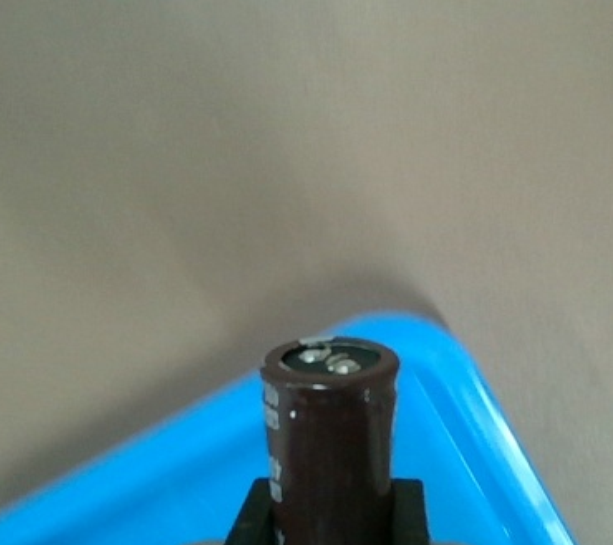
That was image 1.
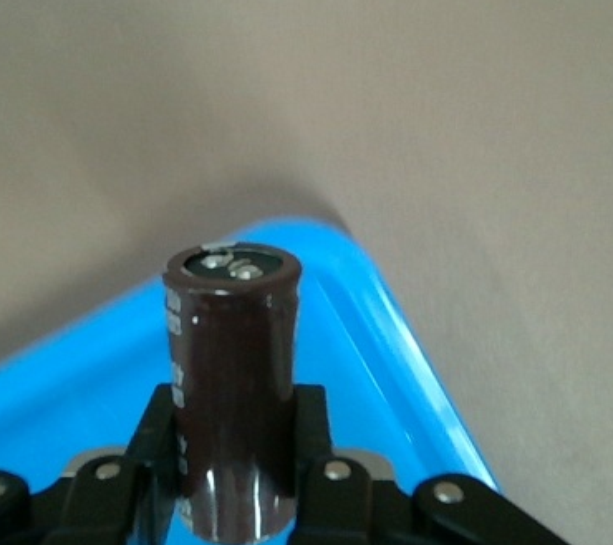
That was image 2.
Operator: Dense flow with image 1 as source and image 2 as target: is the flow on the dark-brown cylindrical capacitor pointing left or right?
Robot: left
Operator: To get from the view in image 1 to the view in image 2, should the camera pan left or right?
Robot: right
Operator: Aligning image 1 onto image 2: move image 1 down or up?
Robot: up
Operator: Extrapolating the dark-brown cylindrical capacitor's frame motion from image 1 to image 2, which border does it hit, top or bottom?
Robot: top
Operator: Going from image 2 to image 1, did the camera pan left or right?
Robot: left
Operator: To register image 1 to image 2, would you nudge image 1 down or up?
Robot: up
